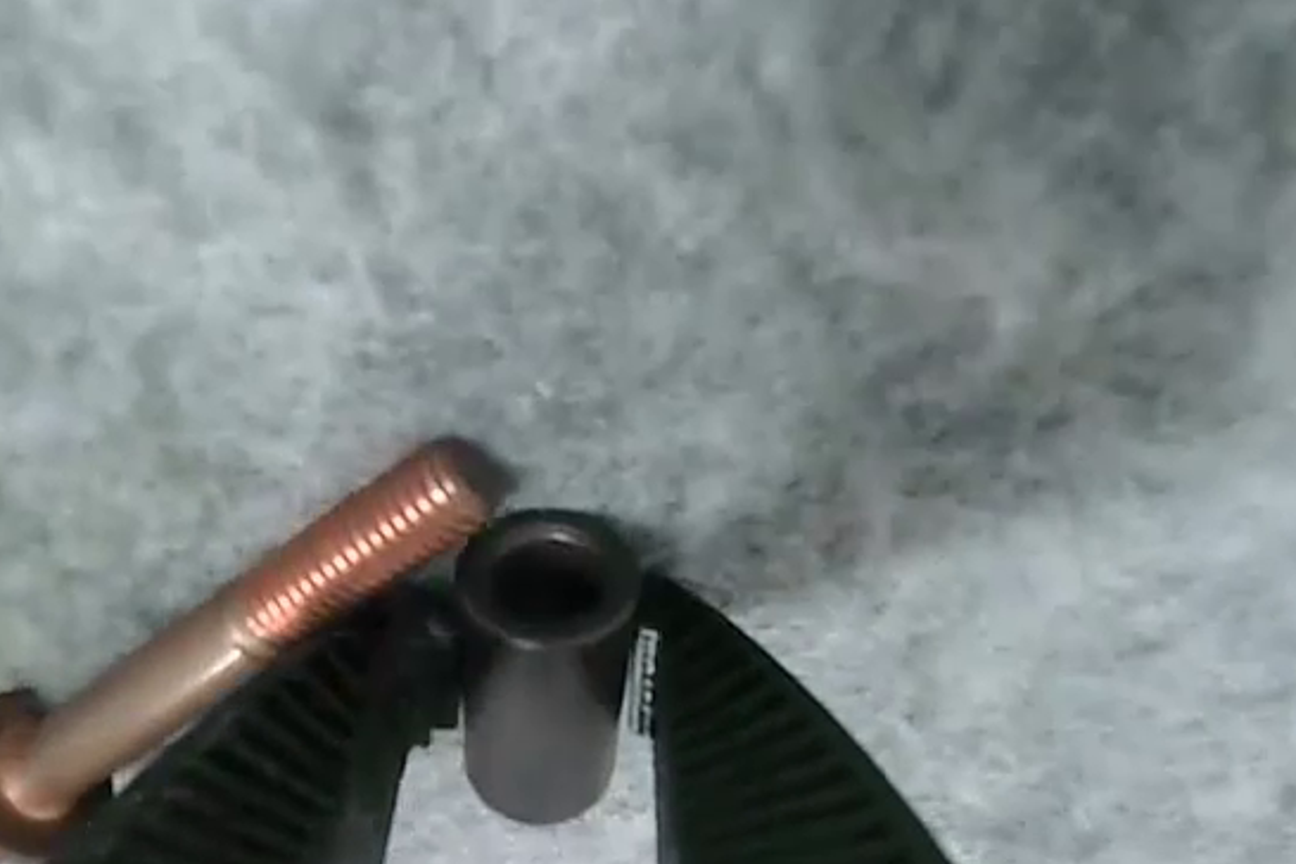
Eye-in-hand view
What's the dark tubular sleeve's width (mm)?
Answer: 15 mm.
distance camera the dark tubular sleeve
(a) 51 mm (b) 25 mm (c) 12 mm (d) 105 mm
Answer: d
If you measured straight from the dark tubular sleeve located at (547, 727) to the threaded loose bolt located at (236, 620) with a ruler, what would you get?
(a) 20 mm (b) 34 mm
Answer: b
